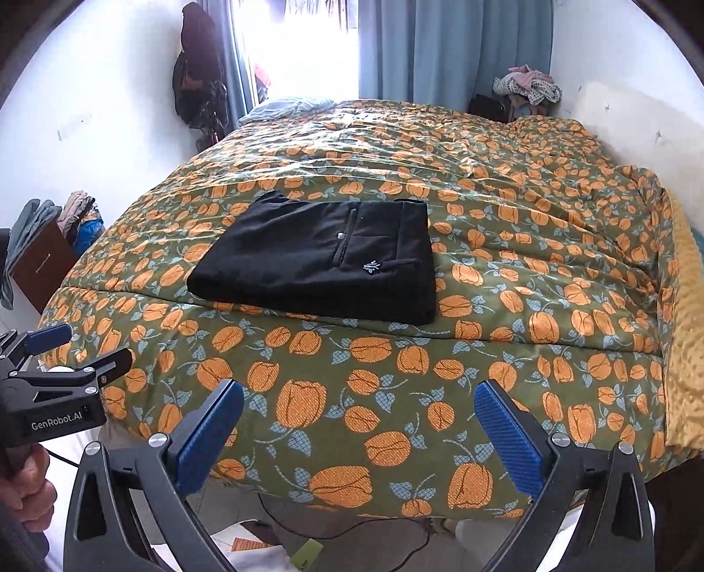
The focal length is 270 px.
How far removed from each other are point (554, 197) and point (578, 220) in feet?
0.43

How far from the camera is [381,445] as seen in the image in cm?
20.7

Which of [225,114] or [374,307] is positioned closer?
[374,307]

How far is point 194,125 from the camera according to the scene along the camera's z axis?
194.1 centimetres

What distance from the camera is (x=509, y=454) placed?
0.07 m

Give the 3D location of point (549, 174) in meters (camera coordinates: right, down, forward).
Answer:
(0.601, -0.355, 0.624)

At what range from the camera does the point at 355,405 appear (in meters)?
0.23

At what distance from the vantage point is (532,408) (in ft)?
0.70

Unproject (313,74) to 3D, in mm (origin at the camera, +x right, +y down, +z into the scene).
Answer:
(-430, -2346, 2309)

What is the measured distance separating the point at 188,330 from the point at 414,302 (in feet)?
0.91

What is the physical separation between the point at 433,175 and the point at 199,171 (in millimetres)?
709

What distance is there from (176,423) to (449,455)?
27.7 centimetres

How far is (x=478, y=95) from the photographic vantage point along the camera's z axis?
5.651ft

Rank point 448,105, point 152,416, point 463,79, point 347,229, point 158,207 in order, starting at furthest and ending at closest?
1. point 448,105
2. point 463,79
3. point 158,207
4. point 347,229
5. point 152,416

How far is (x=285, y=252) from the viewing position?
1.141ft

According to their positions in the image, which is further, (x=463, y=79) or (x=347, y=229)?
(x=463, y=79)

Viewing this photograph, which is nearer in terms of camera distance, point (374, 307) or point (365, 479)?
point (365, 479)

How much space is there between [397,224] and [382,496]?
32.2cm

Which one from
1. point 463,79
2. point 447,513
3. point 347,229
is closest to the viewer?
point 447,513

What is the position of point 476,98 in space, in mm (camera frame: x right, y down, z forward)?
(1043, -1634, 1743)

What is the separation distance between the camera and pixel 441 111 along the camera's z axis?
1.22m

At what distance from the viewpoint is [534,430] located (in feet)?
0.22

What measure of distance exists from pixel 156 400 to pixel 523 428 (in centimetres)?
34.0
